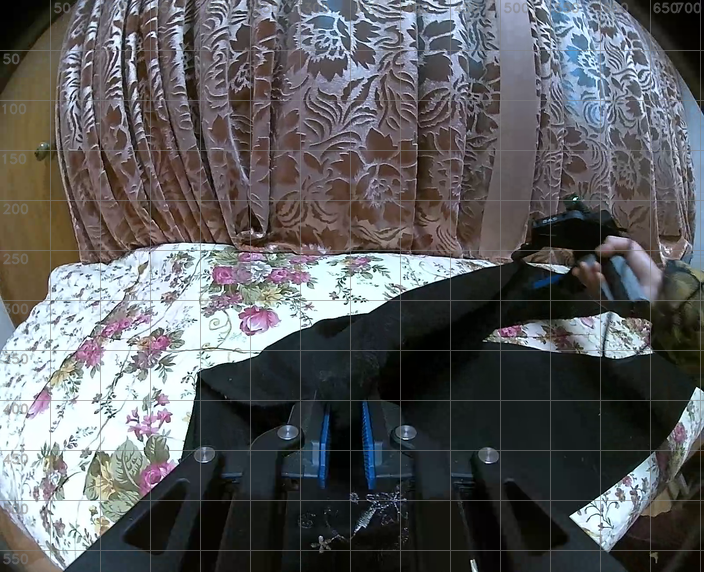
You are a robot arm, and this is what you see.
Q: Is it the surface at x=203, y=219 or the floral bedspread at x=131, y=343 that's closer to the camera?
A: the floral bedspread at x=131, y=343
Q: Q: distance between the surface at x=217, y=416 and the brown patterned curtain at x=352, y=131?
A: about 44.6 cm
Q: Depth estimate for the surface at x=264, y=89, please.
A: about 33.0 cm
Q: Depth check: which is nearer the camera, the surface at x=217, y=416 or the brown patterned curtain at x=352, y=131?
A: the surface at x=217, y=416
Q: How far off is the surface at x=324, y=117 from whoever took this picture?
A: about 36.3 cm
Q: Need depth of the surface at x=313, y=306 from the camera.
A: about 37.4 cm
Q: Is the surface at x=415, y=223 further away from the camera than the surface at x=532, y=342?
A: yes
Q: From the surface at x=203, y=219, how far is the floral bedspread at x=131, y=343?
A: about 29.7 cm
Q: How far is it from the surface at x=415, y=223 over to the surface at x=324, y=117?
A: about 29.6 cm
